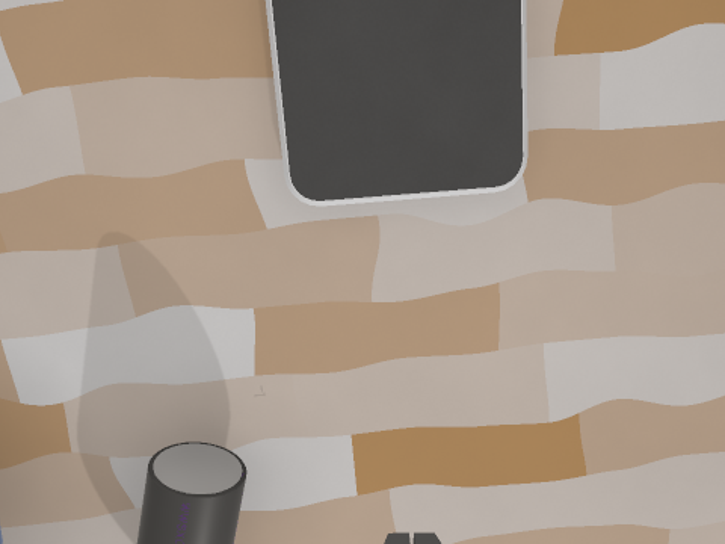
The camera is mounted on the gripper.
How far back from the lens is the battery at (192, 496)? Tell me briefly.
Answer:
Somewhere near 0.204 meters.
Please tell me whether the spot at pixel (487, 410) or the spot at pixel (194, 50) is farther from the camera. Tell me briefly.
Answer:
Looks like the spot at pixel (487, 410).
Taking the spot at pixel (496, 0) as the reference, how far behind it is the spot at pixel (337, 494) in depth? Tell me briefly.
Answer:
0.051 meters, approximately.
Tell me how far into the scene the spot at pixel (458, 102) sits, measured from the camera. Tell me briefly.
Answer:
About 0.199 meters from the camera.
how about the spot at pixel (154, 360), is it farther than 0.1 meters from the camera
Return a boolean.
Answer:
true
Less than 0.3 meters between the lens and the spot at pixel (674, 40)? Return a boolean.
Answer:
true
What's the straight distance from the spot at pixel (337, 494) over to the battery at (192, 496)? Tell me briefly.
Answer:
I'd say 0.060 meters.
